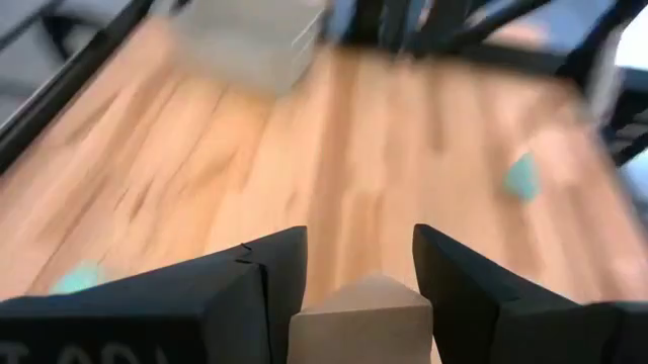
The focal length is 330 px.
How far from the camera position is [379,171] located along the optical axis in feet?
1.33

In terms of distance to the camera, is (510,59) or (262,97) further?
(510,59)

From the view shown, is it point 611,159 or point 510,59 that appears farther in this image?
point 510,59

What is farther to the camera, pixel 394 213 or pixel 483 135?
pixel 483 135

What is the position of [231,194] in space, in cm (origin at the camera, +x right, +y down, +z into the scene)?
(-10.5, 1.0, 36.0)

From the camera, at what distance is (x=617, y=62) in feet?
1.60

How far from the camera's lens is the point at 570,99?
0.54 meters

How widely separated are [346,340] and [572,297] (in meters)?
0.36

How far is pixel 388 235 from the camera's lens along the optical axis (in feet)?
1.16

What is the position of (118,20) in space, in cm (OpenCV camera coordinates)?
(-31.6, -24.9, 49.1)

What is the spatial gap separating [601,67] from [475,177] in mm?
298

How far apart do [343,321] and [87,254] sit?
1.044ft

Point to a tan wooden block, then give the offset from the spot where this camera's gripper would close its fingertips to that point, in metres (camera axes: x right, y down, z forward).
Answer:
[361, 323], offset (-0.001, 0.016, -0.026)

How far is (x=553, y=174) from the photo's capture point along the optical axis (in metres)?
0.44

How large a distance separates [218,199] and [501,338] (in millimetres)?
331

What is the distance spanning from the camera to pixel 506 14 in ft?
1.61

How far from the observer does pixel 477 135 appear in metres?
0.47

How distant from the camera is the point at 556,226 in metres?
0.39
